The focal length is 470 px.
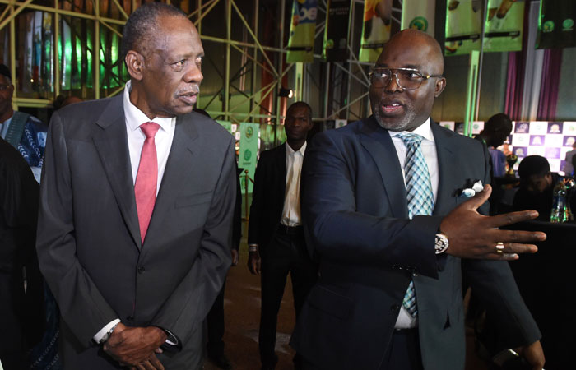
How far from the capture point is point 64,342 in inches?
65.7

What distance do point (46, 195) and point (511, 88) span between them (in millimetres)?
16189

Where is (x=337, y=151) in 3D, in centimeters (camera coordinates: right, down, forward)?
(17, -12, 164)

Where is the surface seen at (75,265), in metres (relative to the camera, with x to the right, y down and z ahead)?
(-0.72, 0.27, 1.59)

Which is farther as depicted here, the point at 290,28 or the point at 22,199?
the point at 290,28

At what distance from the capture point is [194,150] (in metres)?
1.73

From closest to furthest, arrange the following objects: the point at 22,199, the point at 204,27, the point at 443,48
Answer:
the point at 22,199
the point at 443,48
the point at 204,27

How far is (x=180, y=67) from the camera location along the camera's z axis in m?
1.62

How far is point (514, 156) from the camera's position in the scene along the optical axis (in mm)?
7434

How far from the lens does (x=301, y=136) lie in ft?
12.2

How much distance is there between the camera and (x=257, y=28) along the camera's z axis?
13.1m

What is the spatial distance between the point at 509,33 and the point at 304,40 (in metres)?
4.19

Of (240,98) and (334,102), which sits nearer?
(240,98)

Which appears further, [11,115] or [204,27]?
[204,27]

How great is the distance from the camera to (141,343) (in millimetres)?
1575

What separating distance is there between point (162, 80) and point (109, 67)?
30.7ft

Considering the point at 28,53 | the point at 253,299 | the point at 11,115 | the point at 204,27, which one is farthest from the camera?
the point at 204,27

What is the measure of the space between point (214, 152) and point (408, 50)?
2.63 ft

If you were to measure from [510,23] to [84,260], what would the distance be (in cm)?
700

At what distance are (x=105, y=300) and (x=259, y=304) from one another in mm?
3333

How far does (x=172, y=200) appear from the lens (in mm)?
1647

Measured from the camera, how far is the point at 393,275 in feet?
5.11

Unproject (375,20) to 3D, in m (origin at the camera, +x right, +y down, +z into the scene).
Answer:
(1.54, -2.90, 8.23)
